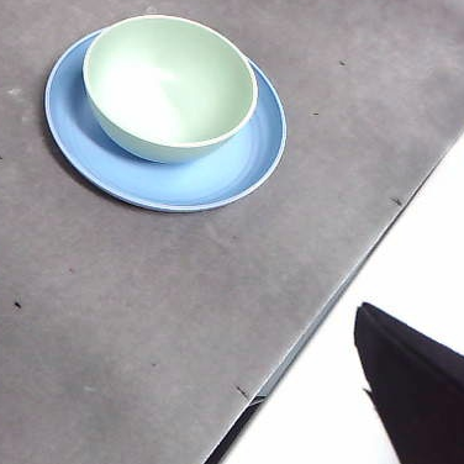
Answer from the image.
(1) Does the direction the gripper faces take it within 50 millimetres of the blue plate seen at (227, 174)?
Solution: No
(2) Moving forward 180 millimetres along where it's aimed, does the hand stay short of the blue plate?
Solution: Yes
(3) Tell me how far the end effector's fingertips are from the bowl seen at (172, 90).
Solution: 382 millimetres
